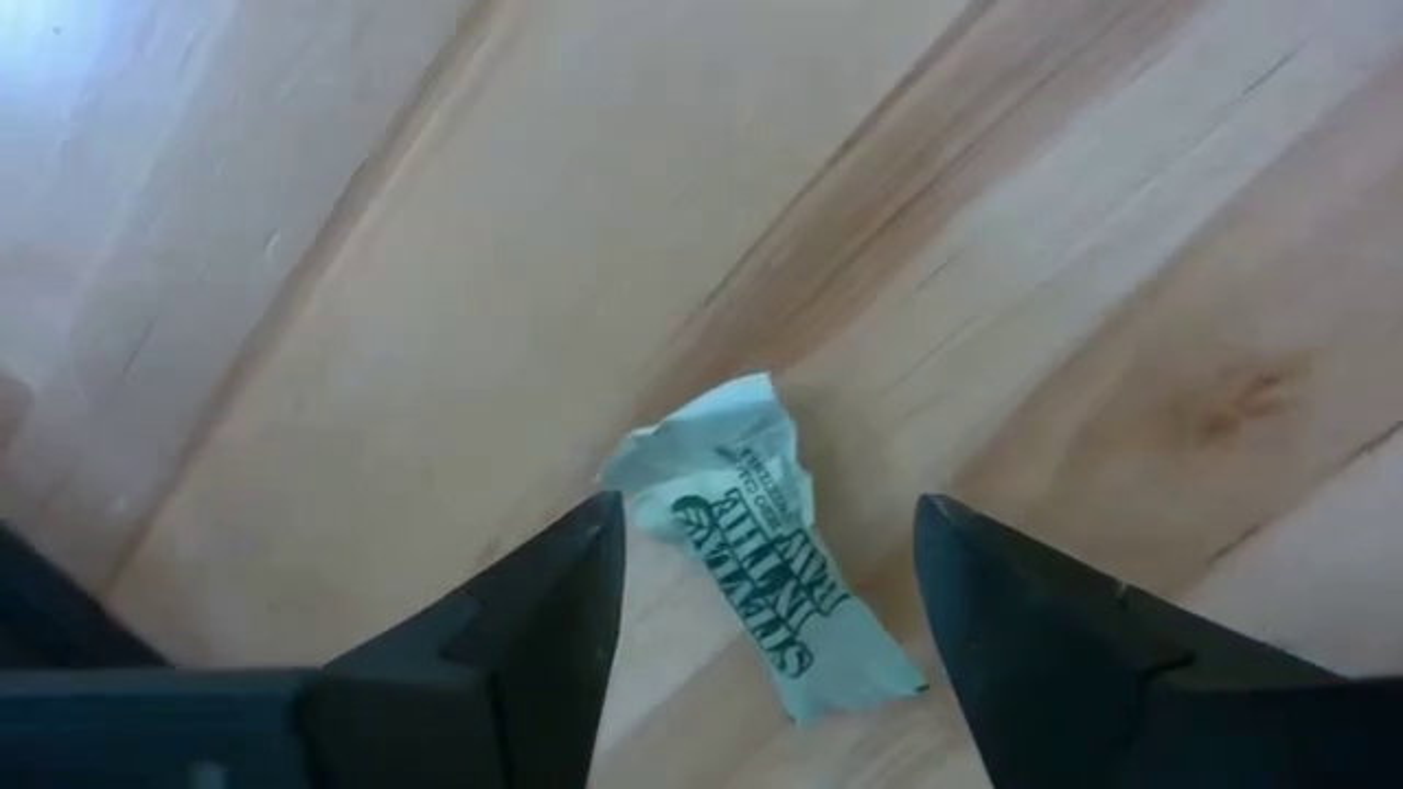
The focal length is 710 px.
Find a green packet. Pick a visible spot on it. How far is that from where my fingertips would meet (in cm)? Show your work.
Where the fingertips would meet: pixel (773, 524), depth ≈ 11.0 cm
Green packet: pixel (713, 481), depth ≈ 11.5 cm
Ahead = object depth − fingertip depth = 11.5 − 11.0 = 0.5 cm
Right of the fingertips ≈ -0.9 cm
Down from the fingertips ≈ -0.6 cm
Distance = √(ahead² + right² + down²) = √(0.5² + (-0.9)² + (-0.6)²) = 1.2 cm
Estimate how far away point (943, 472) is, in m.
0.11
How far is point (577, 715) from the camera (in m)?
0.08
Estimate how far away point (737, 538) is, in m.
0.12
